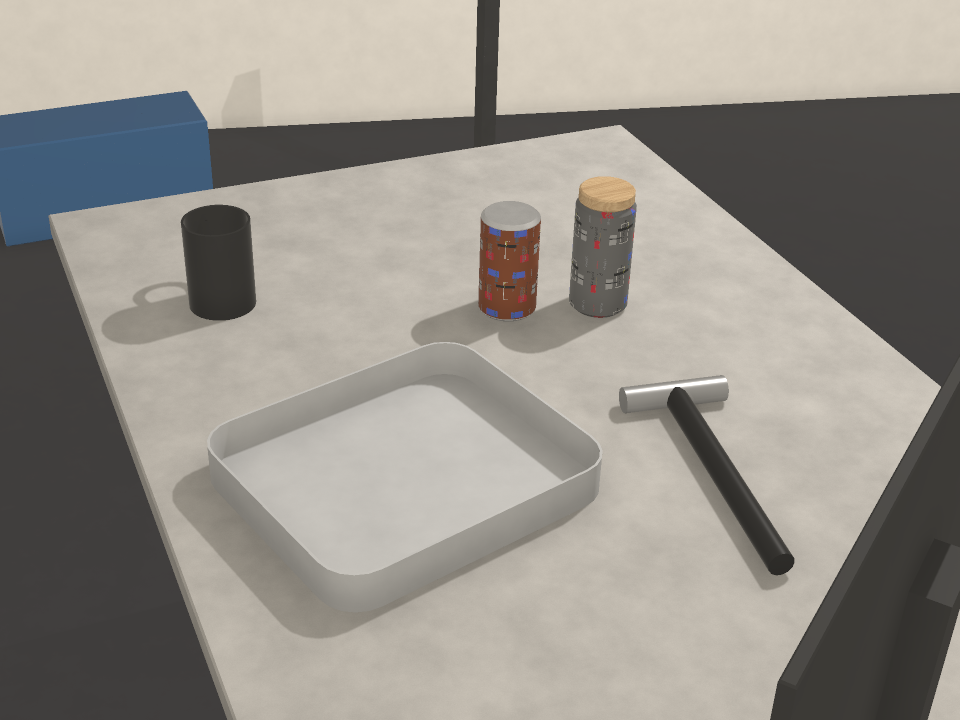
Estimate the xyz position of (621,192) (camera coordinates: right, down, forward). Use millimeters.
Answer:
(154, -182, 1519)

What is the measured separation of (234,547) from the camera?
1.243m

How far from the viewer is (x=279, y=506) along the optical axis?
4.224 ft

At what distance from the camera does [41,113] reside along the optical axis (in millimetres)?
3212

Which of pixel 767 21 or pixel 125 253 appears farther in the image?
pixel 767 21

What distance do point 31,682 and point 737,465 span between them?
4.002 feet

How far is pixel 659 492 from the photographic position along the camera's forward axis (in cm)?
132.4

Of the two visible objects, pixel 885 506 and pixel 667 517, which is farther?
pixel 667 517

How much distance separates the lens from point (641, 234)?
1.757 m

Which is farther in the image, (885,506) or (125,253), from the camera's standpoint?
(125,253)

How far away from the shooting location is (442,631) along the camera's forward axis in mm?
1162

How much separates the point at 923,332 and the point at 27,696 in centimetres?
192.8

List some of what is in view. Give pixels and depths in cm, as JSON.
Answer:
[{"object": "jar", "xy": [602, 246], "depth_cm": 152.9}, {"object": "hammer", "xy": [713, 456], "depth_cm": 133.4}]

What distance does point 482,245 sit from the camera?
1.539 meters

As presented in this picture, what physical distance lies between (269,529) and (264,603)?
74 mm

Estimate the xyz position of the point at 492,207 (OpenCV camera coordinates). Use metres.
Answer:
(0.014, -0.168, 1.541)

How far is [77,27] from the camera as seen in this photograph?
3531mm

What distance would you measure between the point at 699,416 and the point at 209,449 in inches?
18.81
